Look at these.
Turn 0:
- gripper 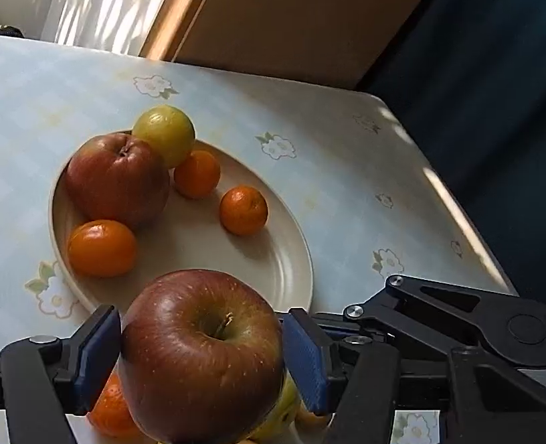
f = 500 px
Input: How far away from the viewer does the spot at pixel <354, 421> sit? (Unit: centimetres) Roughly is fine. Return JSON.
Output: {"answer_cm": 8}
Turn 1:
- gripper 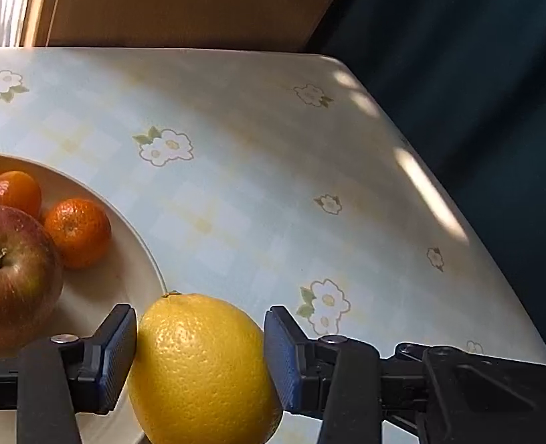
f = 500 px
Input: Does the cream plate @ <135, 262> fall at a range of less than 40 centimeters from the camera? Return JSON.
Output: {"answer": true}
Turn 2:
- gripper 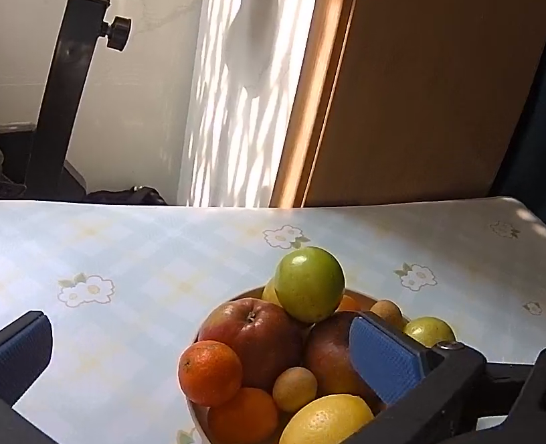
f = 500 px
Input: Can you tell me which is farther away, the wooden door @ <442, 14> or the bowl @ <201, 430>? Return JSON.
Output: {"answer": "wooden door"}
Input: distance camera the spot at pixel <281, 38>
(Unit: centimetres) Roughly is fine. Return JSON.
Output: {"answer_cm": 61}
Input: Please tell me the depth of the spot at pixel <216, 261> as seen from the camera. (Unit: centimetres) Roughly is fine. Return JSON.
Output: {"answer_cm": 44}
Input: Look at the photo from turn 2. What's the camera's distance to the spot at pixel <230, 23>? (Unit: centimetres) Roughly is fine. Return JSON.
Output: {"answer_cm": 80}
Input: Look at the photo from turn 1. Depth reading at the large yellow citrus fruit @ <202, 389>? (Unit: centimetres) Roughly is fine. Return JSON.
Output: {"answer_cm": 13}
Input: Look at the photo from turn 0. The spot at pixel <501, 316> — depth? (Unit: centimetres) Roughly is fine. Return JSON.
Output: {"answer_cm": 19}
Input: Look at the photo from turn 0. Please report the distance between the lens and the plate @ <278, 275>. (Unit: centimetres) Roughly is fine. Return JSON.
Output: {"answer_cm": 38}
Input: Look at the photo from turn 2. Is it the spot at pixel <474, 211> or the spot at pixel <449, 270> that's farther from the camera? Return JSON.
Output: {"answer": "spot at pixel <474, 211>"}
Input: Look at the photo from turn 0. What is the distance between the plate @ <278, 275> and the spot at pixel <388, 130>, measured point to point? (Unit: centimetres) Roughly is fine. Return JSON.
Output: {"answer_cm": 37}
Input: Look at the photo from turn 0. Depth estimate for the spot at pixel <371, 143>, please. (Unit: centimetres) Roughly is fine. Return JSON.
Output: {"answer_cm": 62}
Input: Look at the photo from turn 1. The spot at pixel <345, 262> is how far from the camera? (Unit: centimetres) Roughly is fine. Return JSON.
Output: {"answer_cm": 37}
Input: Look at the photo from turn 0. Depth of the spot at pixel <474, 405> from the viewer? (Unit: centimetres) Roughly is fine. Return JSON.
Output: {"answer_cm": 8}
